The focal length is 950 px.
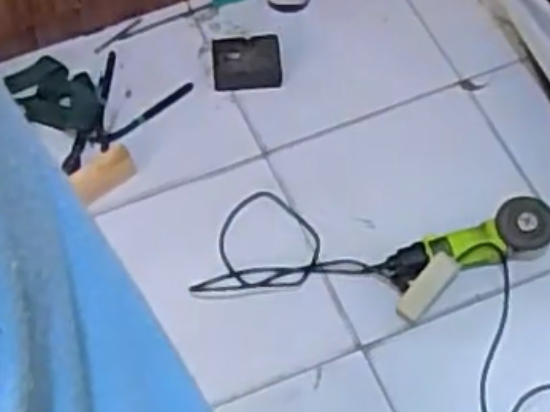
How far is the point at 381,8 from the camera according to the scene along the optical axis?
1.812 metres

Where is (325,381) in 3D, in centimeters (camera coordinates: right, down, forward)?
(7.7, 26.8, 145.4)

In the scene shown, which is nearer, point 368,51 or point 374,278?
point 374,278

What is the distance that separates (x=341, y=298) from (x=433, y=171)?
0.272 metres

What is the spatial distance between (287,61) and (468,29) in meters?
0.332

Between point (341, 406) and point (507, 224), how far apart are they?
1.266ft

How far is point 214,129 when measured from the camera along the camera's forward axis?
1.634 metres

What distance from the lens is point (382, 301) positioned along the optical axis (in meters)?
1.492

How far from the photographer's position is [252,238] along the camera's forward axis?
154.0 centimetres

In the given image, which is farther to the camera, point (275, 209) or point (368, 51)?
point (368, 51)

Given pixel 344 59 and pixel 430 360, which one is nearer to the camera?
pixel 430 360

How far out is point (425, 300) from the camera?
147.8cm

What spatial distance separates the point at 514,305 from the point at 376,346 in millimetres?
229

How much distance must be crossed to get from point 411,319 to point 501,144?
1.189 ft

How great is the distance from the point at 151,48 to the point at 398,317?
25.79 inches

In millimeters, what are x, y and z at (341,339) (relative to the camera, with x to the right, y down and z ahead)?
(103, 208, 1478)

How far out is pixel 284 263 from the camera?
4.995 ft

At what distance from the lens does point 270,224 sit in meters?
1.556

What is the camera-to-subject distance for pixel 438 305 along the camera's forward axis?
1494mm

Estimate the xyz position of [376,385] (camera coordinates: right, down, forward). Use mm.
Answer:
(154, 274, 1452)

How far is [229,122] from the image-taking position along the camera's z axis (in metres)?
1.644
